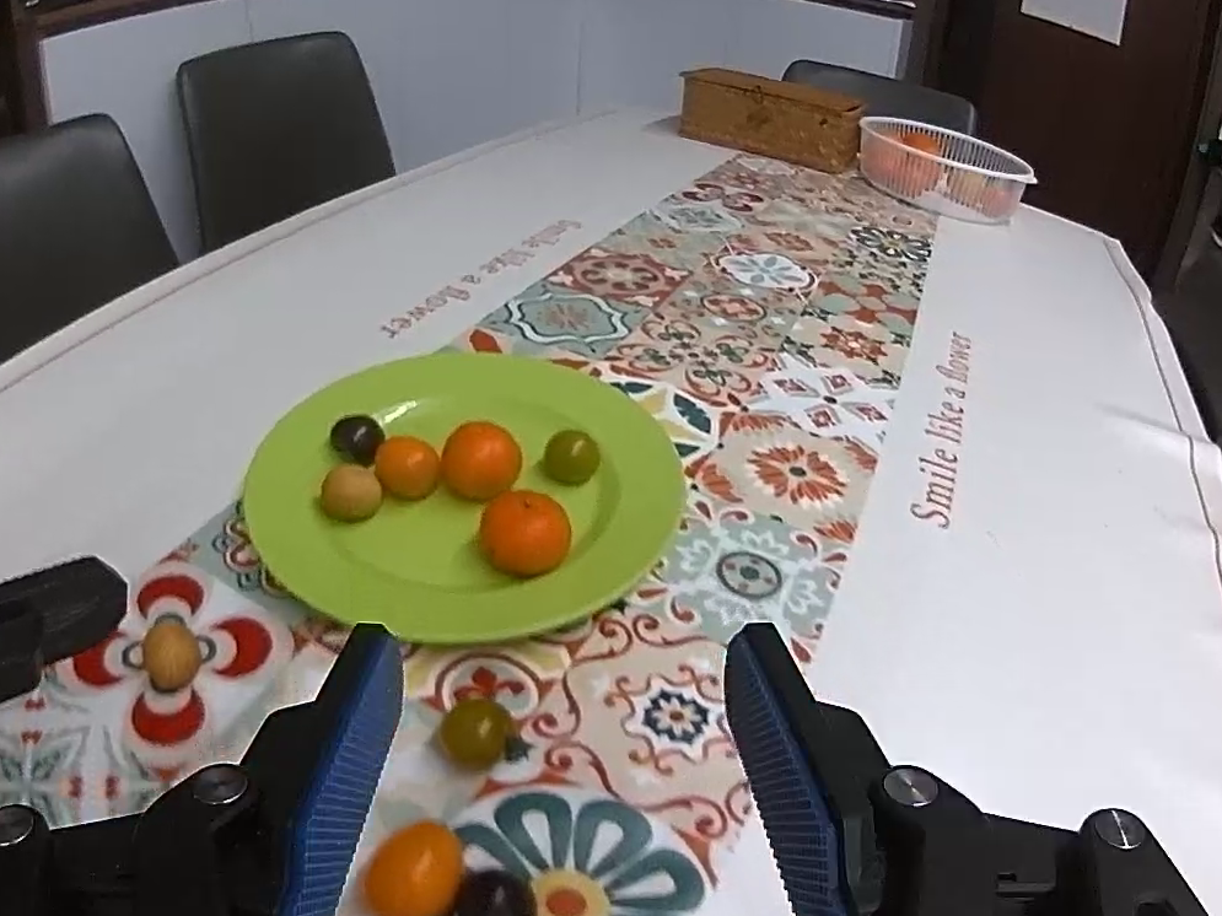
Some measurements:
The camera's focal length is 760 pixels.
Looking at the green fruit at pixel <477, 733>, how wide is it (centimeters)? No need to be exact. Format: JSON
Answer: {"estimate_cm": 3}
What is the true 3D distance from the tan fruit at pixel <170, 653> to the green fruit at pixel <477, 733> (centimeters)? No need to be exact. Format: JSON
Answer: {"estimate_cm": 13}
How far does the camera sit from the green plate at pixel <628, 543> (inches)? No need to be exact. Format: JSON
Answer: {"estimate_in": 13}
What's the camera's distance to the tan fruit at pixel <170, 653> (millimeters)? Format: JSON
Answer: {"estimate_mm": 266}
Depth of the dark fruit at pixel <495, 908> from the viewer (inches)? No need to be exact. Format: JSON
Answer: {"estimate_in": 8}
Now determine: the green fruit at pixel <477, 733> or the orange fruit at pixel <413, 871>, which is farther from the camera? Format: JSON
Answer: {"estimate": "green fruit"}
